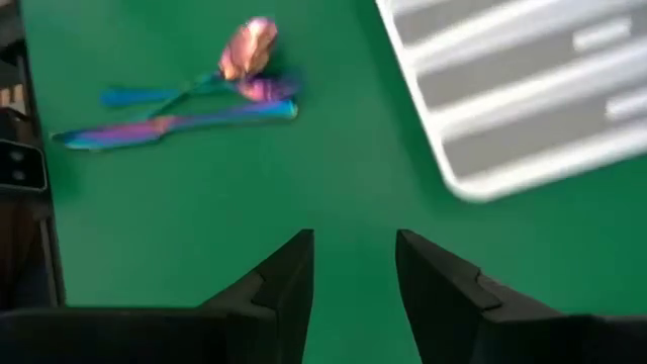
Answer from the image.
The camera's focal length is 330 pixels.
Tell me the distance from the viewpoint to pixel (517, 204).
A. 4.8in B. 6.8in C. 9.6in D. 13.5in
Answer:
C
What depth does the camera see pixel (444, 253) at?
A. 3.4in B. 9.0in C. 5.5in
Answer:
A
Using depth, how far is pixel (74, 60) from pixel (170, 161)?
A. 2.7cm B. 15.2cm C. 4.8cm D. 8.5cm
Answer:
B
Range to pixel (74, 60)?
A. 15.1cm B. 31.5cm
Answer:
B
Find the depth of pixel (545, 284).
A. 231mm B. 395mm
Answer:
A
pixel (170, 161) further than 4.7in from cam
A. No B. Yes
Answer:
B
